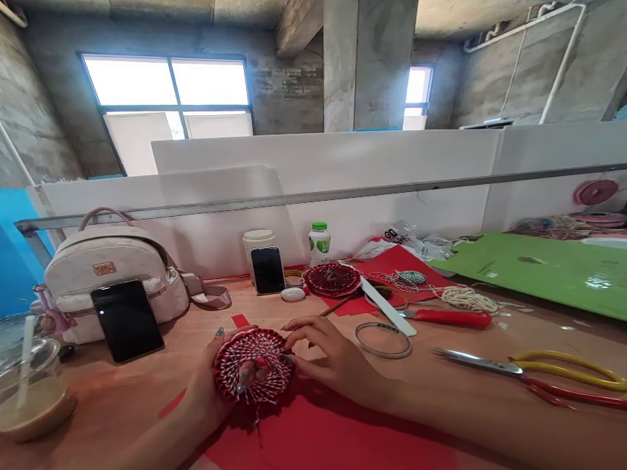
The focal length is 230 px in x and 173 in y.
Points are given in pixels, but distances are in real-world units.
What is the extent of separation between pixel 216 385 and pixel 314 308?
28.3 centimetres

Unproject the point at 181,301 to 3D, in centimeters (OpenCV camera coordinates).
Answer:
(-28.8, 19.7, 45.5)

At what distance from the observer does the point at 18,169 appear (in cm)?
137.6

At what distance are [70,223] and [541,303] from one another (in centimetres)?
104.7

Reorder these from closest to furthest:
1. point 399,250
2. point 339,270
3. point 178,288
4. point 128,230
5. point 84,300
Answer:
1. point 84,300
2. point 128,230
3. point 178,288
4. point 339,270
5. point 399,250

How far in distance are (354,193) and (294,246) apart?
267 mm

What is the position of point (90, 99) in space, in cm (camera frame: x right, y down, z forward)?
(-253.7, -209.7, 218.9)

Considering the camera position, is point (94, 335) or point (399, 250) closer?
point (94, 335)

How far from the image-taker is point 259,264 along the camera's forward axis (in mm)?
579

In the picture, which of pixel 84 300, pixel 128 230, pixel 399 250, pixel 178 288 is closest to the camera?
pixel 84 300

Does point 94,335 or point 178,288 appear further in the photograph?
point 178,288

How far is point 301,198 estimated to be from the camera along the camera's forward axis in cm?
60.7

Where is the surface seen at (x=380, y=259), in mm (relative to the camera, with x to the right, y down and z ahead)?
(183, 93, 720)

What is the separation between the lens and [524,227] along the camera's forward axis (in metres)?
1.179

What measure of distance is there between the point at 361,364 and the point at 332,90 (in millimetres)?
2728

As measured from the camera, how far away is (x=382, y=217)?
0.831m

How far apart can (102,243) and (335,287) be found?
0.491m

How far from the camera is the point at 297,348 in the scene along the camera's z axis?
0.385 meters

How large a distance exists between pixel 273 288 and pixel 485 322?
0.410 metres

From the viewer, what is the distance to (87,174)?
2.766m

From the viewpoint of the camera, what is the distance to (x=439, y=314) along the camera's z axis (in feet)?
1.654

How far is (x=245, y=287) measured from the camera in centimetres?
59.3

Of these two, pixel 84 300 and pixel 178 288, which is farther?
pixel 178 288
